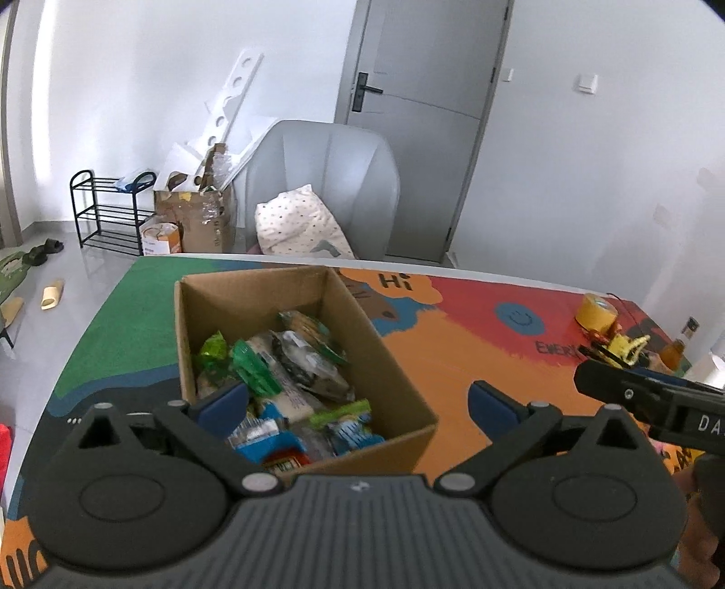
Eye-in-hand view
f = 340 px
Operator: What is the distance between the camera and the surface at (248,381)? Use a full sentence.
Robot: In this image, the depth of the surface at (248,381) is roughly 25 centimetres.
Operator: checking depth order, the surface at (435,231) or the surface at (330,185) nearer the camera? Use a full sentence.
Robot: Comparing the surface at (435,231) with the surface at (330,185), the nearer to the camera is the surface at (330,185).
Operator: What depth would a depth sensor at the camera report for the surface at (463,103)? Use a full sentence.
Robot: In this image, the depth of the surface at (463,103) is roughly 164 centimetres.
Operator: What is the depth value of the surface at (439,115)? Use a full sentence.
Robot: From where the picture was taken, the surface at (439,115) is about 168 centimetres away.
